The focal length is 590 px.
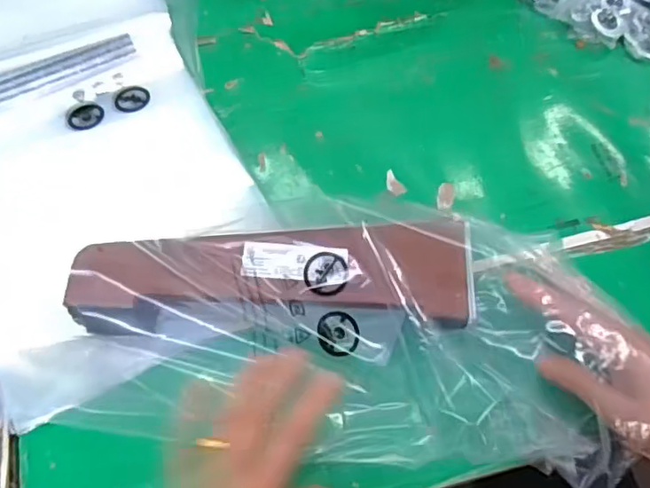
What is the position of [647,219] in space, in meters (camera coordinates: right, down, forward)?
(0.276, -0.021, 0.507)

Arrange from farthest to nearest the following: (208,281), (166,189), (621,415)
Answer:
(166,189) → (208,281) → (621,415)

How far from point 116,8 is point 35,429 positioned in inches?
17.09

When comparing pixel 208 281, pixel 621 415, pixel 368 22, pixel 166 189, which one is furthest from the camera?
pixel 368 22

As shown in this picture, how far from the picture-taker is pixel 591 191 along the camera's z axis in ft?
1.719

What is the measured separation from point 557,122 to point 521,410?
27.7cm

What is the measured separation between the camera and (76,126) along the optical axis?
1.824 feet

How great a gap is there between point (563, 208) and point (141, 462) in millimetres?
403

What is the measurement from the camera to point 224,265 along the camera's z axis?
44.2 centimetres

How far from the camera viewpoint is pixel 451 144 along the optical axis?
56.4 cm

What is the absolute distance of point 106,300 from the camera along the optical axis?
1.455 ft

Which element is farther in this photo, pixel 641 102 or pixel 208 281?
pixel 641 102

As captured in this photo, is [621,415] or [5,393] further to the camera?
[5,393]

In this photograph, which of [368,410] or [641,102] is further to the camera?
[641,102]

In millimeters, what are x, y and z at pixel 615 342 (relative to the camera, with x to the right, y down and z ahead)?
(188, 64, 383)

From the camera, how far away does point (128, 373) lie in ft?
1.515

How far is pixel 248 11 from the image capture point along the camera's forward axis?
636 millimetres

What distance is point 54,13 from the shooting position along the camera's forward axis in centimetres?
63.0

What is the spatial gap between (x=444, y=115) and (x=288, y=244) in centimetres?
22.6

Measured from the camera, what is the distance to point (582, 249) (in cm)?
50.1

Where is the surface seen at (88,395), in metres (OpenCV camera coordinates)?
(-0.180, 0.115, 0.451)

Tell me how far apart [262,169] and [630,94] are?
0.359 meters

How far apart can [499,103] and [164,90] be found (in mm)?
326
